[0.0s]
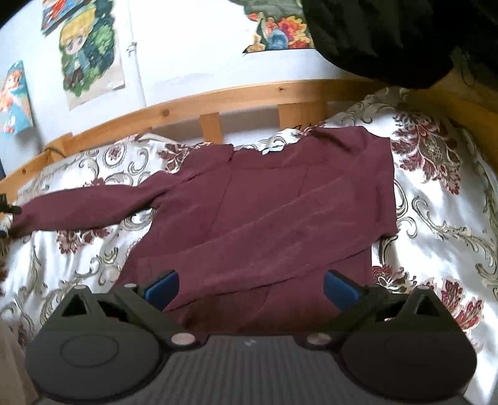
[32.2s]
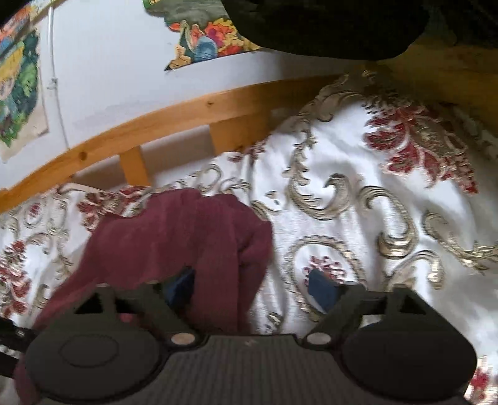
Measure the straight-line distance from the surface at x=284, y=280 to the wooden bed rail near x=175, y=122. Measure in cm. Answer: approx. 35 cm
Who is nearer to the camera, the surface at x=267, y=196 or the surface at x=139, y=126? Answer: the surface at x=267, y=196
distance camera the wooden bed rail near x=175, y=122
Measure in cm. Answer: approx. 39 cm
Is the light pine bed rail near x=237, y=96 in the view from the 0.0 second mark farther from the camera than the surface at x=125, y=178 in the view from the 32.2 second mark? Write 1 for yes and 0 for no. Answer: 1
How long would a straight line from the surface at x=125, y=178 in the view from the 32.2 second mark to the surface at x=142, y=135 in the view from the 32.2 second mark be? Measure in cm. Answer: approx. 10 cm
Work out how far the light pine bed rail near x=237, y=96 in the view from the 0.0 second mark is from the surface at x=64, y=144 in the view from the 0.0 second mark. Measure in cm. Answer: approx. 58 cm
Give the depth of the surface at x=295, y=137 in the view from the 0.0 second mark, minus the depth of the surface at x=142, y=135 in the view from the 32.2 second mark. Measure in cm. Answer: 9 cm
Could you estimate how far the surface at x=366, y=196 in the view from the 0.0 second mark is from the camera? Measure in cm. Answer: approx. 29 cm
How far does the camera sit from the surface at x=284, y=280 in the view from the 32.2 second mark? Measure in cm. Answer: approx. 19 cm
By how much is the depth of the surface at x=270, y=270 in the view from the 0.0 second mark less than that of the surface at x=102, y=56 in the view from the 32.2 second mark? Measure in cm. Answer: 9 cm
